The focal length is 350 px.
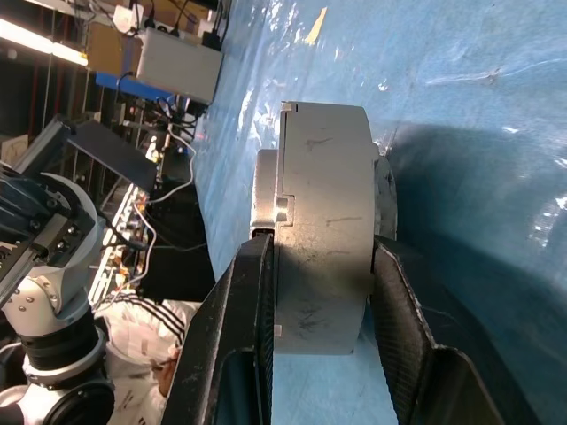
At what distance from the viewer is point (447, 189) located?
0.11 m

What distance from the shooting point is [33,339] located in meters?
0.30

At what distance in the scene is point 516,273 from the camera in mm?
84

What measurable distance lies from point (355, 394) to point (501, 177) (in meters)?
0.09

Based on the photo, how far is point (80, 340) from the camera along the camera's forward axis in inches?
12.49

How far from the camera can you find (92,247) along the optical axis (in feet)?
0.85

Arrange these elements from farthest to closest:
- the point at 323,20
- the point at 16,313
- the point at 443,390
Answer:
the point at 16,313 → the point at 323,20 → the point at 443,390

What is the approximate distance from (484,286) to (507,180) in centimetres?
2.8

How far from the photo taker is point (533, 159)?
0.276 ft

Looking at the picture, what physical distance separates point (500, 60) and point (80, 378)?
0.38m

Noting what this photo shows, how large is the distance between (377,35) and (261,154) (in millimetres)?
94

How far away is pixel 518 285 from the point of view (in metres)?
0.08

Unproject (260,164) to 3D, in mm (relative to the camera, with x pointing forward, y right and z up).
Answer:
(114, -6, 16)

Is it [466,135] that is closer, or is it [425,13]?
[466,135]

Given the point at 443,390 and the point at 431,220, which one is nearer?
the point at 443,390

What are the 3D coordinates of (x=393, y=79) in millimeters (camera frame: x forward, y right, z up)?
(144, 48, 56)

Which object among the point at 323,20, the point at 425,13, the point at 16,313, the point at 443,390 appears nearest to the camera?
the point at 443,390

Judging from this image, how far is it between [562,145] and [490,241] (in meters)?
0.03

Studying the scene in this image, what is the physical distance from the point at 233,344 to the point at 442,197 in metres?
0.08

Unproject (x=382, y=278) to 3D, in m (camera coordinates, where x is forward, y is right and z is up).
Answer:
(0.079, 0.024, -0.015)

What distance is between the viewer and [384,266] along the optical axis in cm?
7.8

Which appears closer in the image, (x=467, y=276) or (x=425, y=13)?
(x=467, y=276)

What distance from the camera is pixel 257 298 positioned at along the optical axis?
0.07 m
